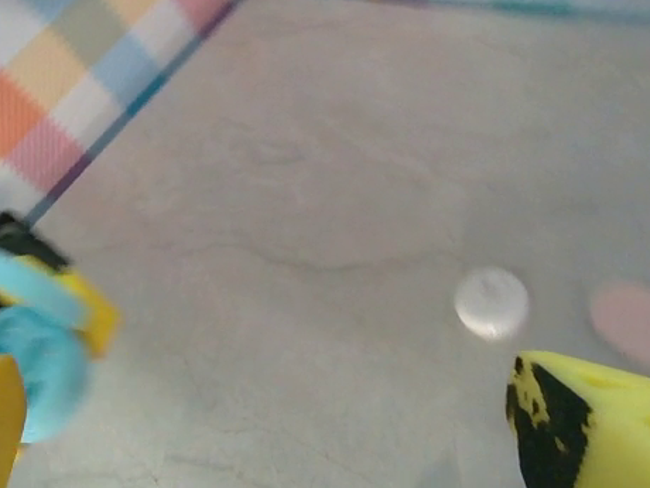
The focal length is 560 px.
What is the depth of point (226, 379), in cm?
46.9
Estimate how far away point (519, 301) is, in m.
0.377
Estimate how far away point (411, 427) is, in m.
0.378
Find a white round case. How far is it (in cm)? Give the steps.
Pixel: (492, 301)
Opposite edges: (476, 334), (507, 272)
Span in the image = √((507 - 476)² + (334 - 272)²) = 69 px
Actual span ≈ 4.9 cm
Depth = focal length · actual span / span in the image = 560 · 4.9 / 69 = 39.8 cm
